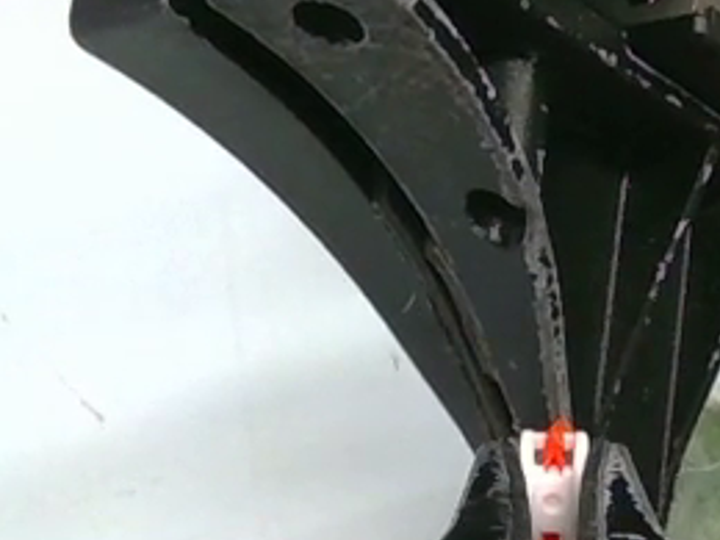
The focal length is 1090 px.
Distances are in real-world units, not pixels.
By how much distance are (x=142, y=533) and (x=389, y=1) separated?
0.389 meters

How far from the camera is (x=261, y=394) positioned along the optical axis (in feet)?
1.581

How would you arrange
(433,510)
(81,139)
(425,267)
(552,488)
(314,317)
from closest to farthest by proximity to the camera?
1. (552,488)
2. (425,267)
3. (433,510)
4. (314,317)
5. (81,139)

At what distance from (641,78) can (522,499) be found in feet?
0.198

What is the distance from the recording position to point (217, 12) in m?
0.131

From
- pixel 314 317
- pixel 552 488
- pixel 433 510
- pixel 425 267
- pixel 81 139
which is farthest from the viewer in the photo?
pixel 81 139

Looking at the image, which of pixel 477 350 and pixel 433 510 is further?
pixel 433 510

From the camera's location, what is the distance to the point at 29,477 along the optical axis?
49.4 cm

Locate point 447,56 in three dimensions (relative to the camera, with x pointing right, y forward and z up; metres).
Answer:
(0.010, 0.120, 0.023)

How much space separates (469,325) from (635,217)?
0.034m

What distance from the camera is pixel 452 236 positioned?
0.463 ft

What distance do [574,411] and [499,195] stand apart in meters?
0.036

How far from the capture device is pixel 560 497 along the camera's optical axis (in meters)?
0.122

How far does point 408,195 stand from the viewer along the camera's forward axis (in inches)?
5.54

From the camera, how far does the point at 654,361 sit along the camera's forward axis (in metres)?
0.164

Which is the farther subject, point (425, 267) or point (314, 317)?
point (314, 317)

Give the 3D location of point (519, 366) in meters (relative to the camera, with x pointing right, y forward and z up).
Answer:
(0.022, 0.146, -0.013)

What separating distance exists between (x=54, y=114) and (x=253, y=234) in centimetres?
13.6

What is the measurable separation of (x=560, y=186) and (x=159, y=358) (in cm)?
37.2

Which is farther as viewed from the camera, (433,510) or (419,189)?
(433,510)

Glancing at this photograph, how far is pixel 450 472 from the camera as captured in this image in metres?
0.443

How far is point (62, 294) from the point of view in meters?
0.534

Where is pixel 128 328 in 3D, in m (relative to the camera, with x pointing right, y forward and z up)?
(-0.101, 0.516, -0.026)
